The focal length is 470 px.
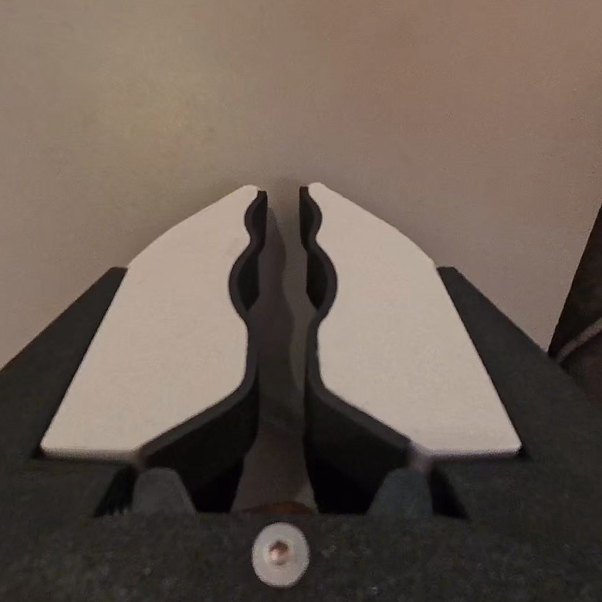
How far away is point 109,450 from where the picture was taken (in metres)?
0.07

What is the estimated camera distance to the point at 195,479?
76mm

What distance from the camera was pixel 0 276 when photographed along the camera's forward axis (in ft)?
0.46

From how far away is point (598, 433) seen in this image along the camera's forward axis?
2.74 inches

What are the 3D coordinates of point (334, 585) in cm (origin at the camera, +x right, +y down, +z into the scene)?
(0.3, 2.7, 5.2)

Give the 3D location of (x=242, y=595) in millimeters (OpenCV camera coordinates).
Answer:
(-6, 28, 51)

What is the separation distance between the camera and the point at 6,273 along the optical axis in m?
0.14

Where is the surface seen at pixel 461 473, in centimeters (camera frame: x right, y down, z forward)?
(2.0, 2.1, 6.5)

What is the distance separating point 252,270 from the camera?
0.330 feet

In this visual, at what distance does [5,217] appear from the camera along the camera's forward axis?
140mm

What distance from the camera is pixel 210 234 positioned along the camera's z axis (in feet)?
0.33

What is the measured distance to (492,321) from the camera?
8.5cm
